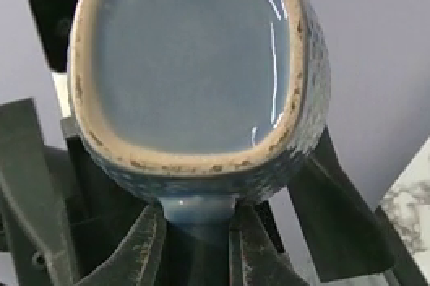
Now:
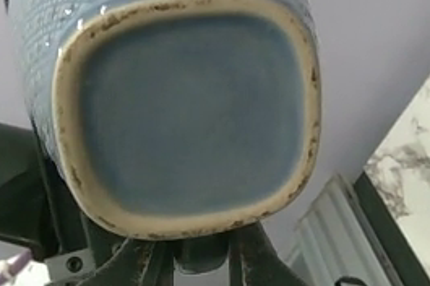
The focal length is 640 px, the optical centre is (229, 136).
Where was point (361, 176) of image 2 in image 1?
[376, 210]
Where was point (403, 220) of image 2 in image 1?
[419, 255]
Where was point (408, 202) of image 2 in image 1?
[424, 238]
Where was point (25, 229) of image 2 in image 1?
moved
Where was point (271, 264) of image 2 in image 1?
on the gripper
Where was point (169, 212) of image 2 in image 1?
moved
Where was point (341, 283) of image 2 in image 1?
out of view
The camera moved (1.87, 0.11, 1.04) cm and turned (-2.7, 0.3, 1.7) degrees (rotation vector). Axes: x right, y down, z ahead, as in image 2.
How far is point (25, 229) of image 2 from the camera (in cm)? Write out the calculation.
In image 1: it moved, so can't triangulate
Depth by eye ≈ 31.3 cm
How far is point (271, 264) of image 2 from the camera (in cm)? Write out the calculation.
In image 1: it moves with the camera, so can't triangulate
Depth by eye ≈ 10.3 cm
